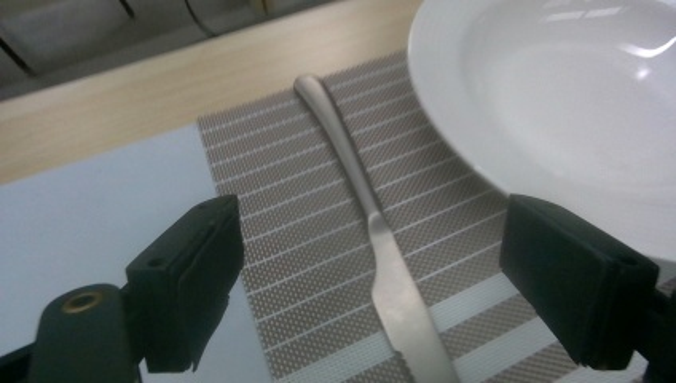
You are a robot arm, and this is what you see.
The depth of point column 544, row 126 is 18.8 centimeters.
Point column 593, row 197 and point column 525, row 32 differ in depth, and the closer of them is point column 593, row 197.
The depth at the slim matte silver table knife @ column 375, row 232 is 16.7 centimeters.
Measured from the camera, point column 475, row 283 is 15.4 centimeters away.
Point column 243, row 364 is at a depth of 14.2 centimeters.
Looking through the camera, point column 412, row 291 is about 15.3 centimeters away.
